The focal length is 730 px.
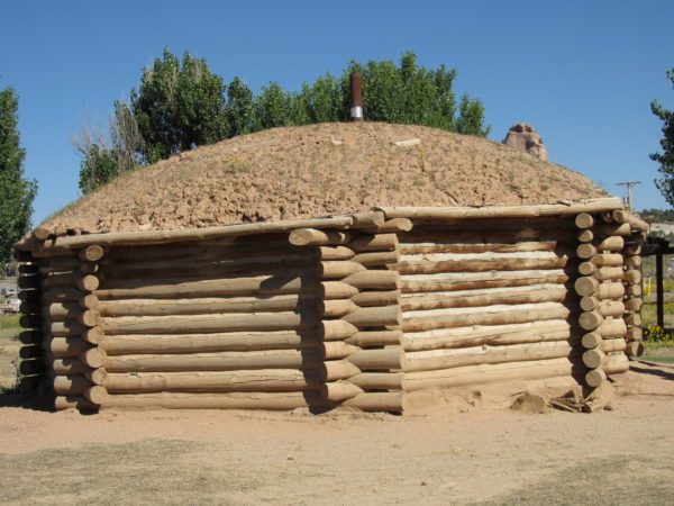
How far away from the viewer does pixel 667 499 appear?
19.7 feet

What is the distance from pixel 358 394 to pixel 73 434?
3756 millimetres

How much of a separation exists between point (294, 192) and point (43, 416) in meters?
4.80

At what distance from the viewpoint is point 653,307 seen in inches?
1284

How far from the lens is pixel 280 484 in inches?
273

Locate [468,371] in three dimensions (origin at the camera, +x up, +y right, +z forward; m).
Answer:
(-1.63, 1.82, 10.05)

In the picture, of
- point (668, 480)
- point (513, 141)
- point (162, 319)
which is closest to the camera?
point (668, 480)

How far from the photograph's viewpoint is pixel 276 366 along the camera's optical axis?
9508 millimetres

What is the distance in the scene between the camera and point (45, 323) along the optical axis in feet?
39.3

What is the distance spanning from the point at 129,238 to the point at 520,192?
18.7 ft

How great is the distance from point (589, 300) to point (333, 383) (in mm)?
4127

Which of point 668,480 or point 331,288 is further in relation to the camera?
point 331,288

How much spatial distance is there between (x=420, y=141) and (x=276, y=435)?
598cm

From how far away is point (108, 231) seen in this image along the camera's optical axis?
34.9 feet

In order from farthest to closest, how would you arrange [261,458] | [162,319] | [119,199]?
[119,199] → [162,319] → [261,458]

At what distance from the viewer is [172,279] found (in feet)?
33.2

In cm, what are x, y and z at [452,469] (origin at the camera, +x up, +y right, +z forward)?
(-215, 115, 727)

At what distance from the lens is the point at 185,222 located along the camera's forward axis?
10.5m

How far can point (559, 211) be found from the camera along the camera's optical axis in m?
10.3

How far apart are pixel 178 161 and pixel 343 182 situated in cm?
403

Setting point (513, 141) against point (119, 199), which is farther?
point (513, 141)

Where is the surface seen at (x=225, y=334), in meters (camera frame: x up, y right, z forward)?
(-1.09, -1.50, 9.77)

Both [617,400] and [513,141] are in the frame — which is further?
[513,141]
